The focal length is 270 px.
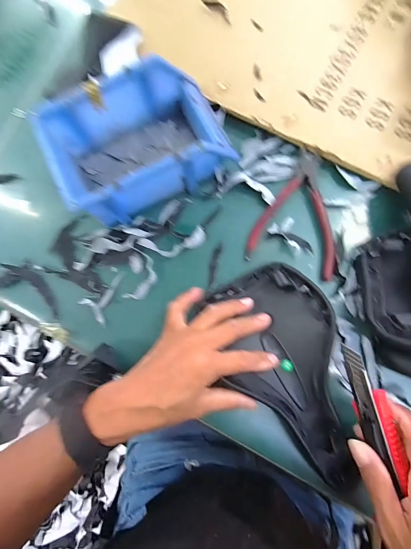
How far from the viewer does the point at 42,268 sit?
1.046 ft

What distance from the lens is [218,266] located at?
30.9cm

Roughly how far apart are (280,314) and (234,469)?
23.5cm

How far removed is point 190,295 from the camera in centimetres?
28.9

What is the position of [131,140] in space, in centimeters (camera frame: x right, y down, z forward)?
(-9.1, -16.5, 33.0)

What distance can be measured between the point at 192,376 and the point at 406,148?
337 mm

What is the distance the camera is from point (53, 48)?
0.370m

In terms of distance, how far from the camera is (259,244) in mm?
306

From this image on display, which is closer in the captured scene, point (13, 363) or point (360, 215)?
point (360, 215)

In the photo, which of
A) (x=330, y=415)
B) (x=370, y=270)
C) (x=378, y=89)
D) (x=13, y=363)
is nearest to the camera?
(x=330, y=415)

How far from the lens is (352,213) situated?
1.014 feet

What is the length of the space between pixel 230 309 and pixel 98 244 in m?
0.169

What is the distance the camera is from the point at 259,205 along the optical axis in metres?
0.313

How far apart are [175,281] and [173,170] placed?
121mm

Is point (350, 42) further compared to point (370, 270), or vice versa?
point (350, 42)

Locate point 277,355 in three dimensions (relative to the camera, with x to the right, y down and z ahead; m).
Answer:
(0.073, 0.082, 0.270)

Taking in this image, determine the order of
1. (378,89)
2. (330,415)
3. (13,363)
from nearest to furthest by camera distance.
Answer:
(330,415), (378,89), (13,363)

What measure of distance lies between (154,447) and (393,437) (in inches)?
13.18

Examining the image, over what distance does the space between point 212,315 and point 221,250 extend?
3.43 inches

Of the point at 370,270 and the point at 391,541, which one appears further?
the point at 370,270

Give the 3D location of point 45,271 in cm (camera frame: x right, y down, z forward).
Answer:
(-18.7, -0.4, 31.4)

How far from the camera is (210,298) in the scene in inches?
11.41

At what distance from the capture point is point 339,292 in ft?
0.961
